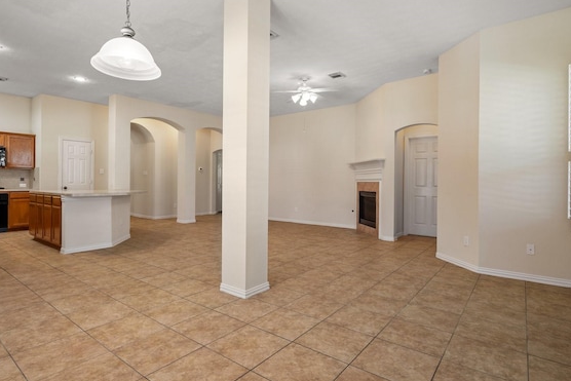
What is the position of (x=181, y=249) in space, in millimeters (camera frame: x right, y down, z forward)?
(-1822, 1015, 5441)

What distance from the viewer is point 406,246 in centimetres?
594

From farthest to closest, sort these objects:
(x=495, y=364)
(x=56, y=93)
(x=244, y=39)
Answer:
(x=56, y=93), (x=244, y=39), (x=495, y=364)

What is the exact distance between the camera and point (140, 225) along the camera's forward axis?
8.41 meters

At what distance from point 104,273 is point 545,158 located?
5.64 m

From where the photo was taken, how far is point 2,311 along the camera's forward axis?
281 cm

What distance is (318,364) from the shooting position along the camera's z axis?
2104mm

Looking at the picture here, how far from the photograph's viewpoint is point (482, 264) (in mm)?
4267

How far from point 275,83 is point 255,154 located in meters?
3.89

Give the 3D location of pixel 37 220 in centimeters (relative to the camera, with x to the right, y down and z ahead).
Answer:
(-462, 55, 572)

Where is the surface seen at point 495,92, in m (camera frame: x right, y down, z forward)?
(2.73, -1.28, 4.10)

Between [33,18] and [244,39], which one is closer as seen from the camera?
[244,39]

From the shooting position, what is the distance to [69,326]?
2.55m

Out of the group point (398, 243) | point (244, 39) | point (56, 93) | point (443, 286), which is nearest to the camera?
point (244, 39)

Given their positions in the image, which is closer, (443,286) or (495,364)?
(495,364)

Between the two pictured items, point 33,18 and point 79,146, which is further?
point 79,146

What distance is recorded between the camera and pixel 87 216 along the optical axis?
524 cm

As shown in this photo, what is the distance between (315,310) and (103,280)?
8.35 ft

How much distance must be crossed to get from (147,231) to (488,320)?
266 inches

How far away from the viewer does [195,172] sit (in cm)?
963

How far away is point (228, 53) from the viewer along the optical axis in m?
3.28

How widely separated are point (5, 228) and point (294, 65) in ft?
23.9

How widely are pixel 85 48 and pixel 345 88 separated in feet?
16.4
